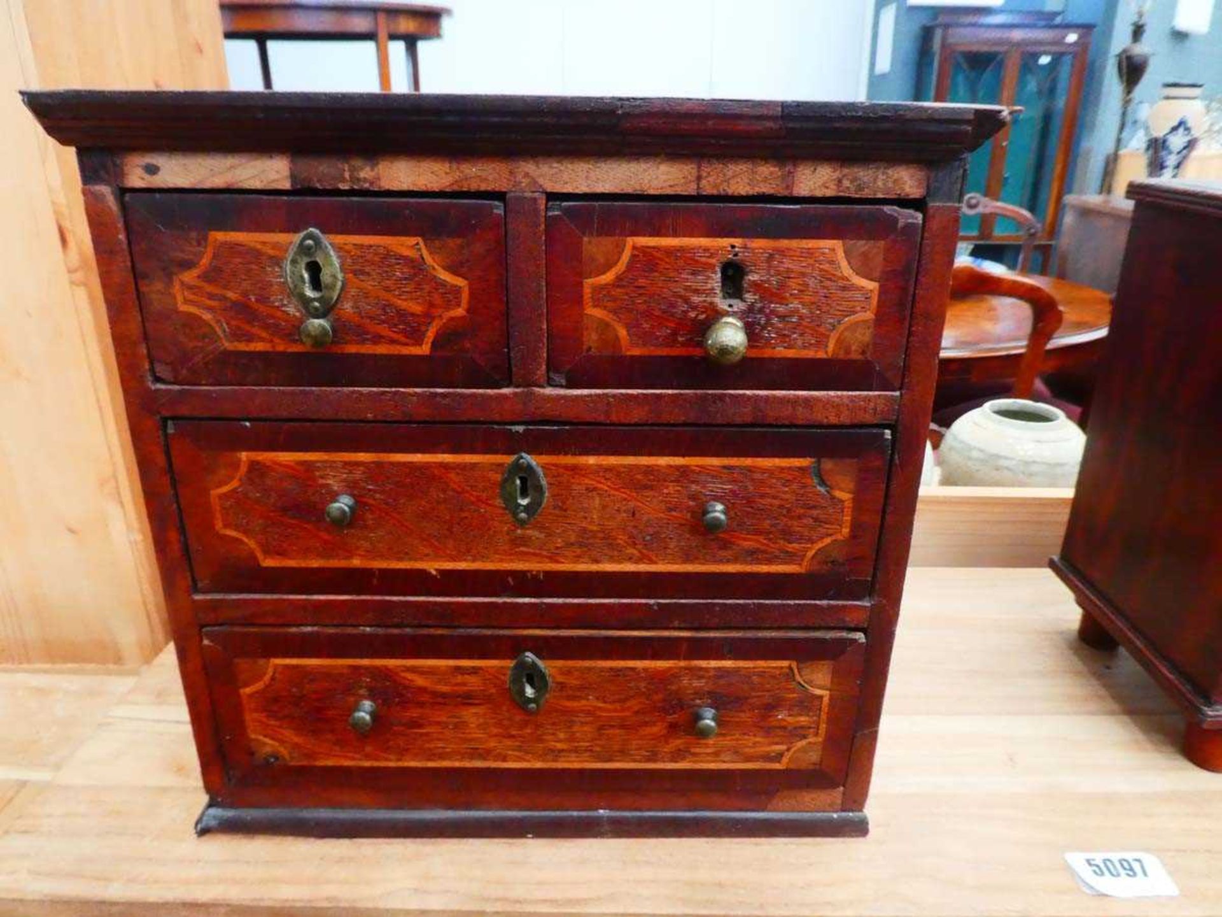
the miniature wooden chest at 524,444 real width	389 millimeters
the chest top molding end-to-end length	418 millimeters
